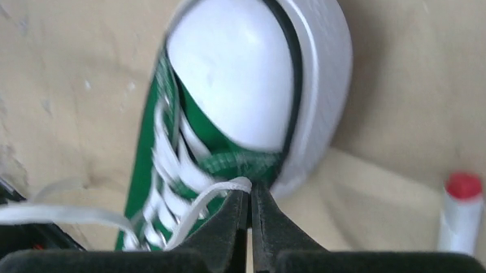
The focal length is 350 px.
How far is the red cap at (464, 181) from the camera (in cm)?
12.5
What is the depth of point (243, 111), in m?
0.129
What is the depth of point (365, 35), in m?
0.136
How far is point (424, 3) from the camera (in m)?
0.121
